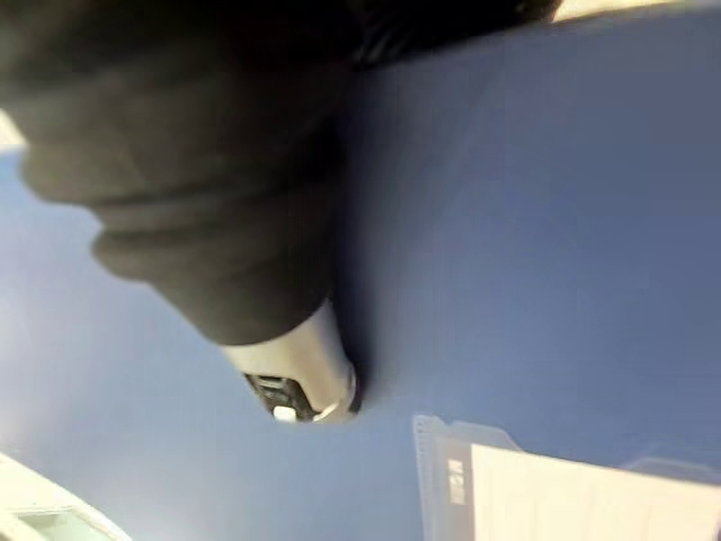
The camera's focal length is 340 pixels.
Input: distance from the point at (632, 140) to the point at (508, 191)? Use centimetres. Leave out the unit.
Output: 3.1
Input: distance camera the point at (562, 285)
Use centimetres. Leave out the unit.
Output: 10.6
Input: Which is at a greater distance from the camera, the point at (632, 140) or the point at (386, 174)?
Output: point at (386, 174)
Input: Is the point at (579, 462) more than 6 centimetres from where the picture was taken? Write 1 for yes and 0 for no.
Output: 1
